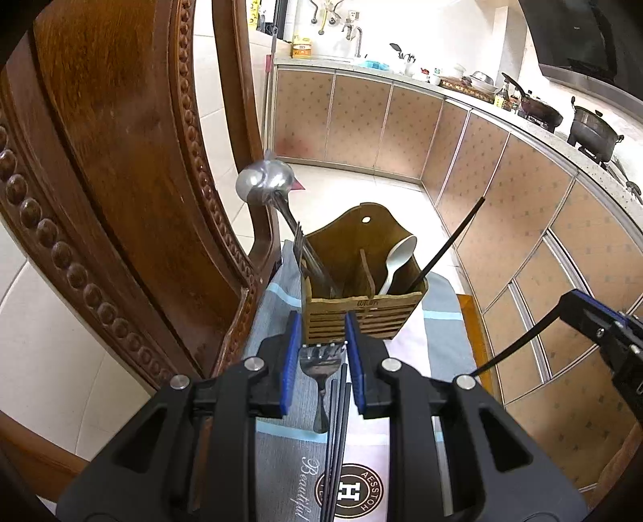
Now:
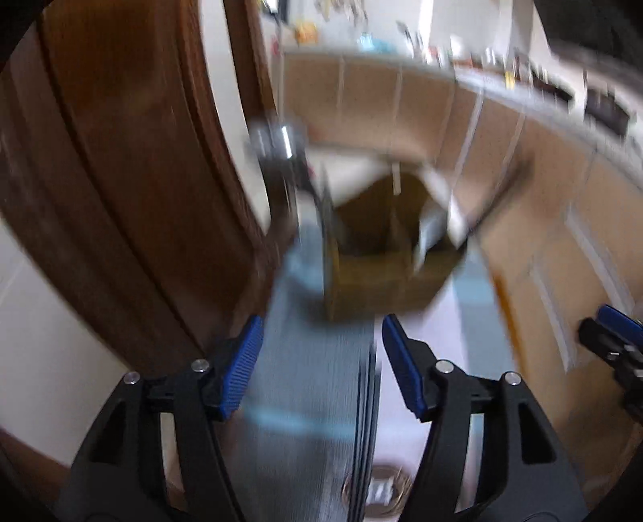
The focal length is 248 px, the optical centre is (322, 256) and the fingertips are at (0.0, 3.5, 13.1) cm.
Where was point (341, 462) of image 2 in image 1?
[314, 463]
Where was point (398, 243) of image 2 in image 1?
[367, 268]
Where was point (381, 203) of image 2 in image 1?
[352, 231]
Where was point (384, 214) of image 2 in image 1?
[354, 241]
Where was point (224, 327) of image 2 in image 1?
[214, 342]
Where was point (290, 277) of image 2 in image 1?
[273, 297]
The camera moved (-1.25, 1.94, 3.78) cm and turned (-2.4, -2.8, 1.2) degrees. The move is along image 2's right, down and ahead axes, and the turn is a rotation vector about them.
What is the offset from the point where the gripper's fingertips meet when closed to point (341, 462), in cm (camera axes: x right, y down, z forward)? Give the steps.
Match in image 1: (314, 463)
Lens distortion: too large to triangulate
Estimated depth ~ 19.3 cm
Right of the camera ~ 2.0 cm
Down from the camera ~ 21.7 cm
From the fingertips = (right, down, depth) - fingertips = (2.0, 21.7, 19.3) - (0.0, 3.5, 13.1) = (2.0, 18.2, 6.2) cm
Would closing now pinch that exact spot? no
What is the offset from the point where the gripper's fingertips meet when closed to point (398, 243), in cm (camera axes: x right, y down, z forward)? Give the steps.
Match in image 1: (367, 268)
Lens distortion: too large to triangulate
Estimated depth ~ 23.1 cm
Right of the camera ~ 7.4 cm
Down from the camera ~ -1.3 cm
From the fingertips = (right, down, depth) - fingertips = (7.4, -1.3, 23.1) - (0.0, 3.5, 13.1) = (7.4, -4.8, 10.0) cm
Would closing now pinch that exact spot? no
